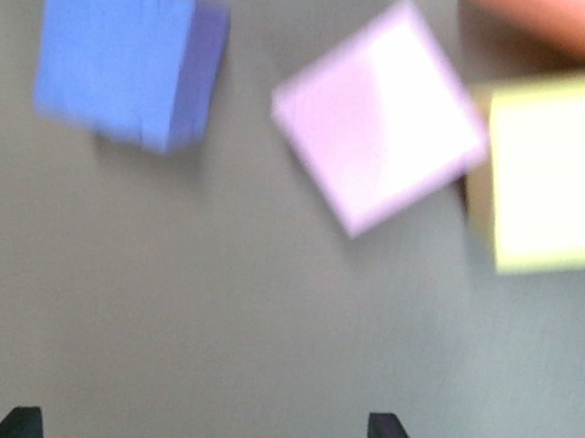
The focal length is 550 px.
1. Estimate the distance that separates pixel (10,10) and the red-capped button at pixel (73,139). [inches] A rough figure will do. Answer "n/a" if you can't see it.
n/a
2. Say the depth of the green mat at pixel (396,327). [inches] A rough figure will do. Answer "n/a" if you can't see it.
n/a
3. camera to pixel (312,212) distance pls
[inches] A rough figure will do.
11 inches
4. Give the pixel coordinates of a pink block. Answer "n/a" if you can't see it.
(379,113)
